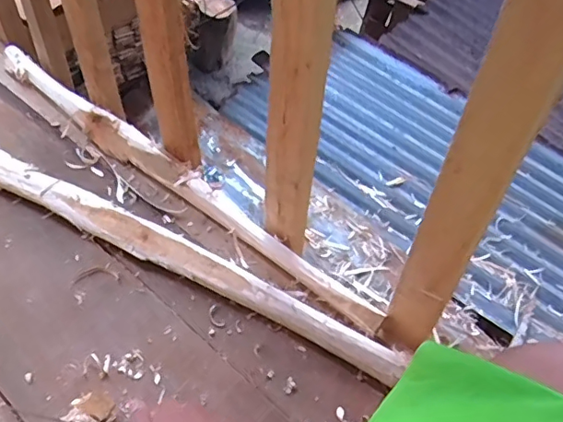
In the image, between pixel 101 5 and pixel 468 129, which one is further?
pixel 101 5

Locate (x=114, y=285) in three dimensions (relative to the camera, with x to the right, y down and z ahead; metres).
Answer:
(-0.213, 0.095, 0.668)

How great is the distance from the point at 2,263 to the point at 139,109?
34.4 centimetres

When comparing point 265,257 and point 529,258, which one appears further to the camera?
point 529,258

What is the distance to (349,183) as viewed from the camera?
150.6 centimetres

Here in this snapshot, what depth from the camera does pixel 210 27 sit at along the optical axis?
157.5 cm

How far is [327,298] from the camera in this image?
65.9cm

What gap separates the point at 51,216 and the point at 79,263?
0.326 feet

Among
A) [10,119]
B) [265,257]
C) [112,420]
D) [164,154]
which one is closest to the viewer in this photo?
[112,420]

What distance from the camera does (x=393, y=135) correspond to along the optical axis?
167.9 centimetres

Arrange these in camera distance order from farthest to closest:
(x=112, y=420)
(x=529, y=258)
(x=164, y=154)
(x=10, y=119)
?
(x=529, y=258) → (x=10, y=119) → (x=164, y=154) → (x=112, y=420)

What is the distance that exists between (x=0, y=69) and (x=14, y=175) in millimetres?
349

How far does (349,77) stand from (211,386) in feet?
4.517

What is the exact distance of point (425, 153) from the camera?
5.351 feet

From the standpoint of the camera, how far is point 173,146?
76.7 centimetres

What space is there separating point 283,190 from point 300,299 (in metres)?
0.140

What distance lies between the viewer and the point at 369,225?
4.520ft

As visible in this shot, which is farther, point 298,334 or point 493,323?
point 493,323

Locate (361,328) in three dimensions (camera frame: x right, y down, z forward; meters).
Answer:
(0.096, 0.141, 0.637)

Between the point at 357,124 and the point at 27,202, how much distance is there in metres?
1.109

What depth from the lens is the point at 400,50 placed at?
2.277 meters

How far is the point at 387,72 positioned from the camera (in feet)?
5.978

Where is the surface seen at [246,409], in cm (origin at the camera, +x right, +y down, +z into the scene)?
(-3.9, 22.0, 58.5)
